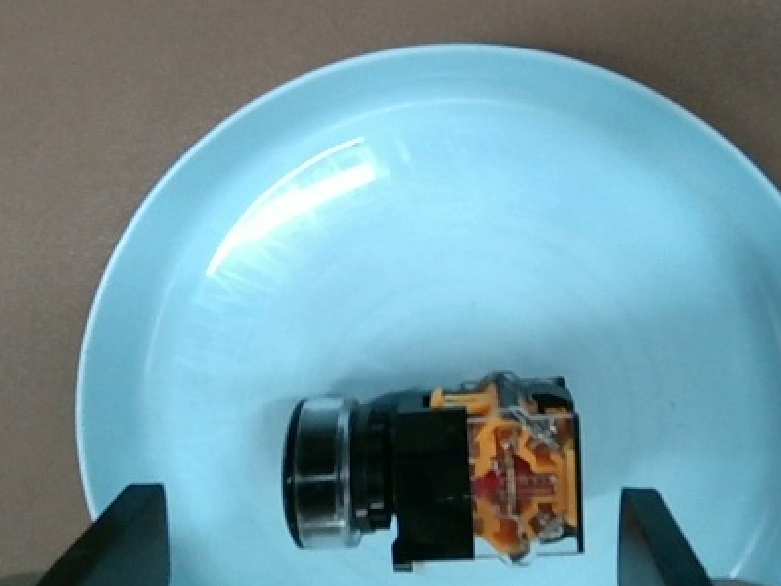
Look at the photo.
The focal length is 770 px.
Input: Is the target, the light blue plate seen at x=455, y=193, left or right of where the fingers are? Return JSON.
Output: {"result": "right"}
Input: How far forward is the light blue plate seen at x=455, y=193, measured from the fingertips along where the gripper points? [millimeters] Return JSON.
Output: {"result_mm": 22}
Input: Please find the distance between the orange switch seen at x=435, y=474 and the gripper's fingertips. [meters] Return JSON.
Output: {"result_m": 0.015}
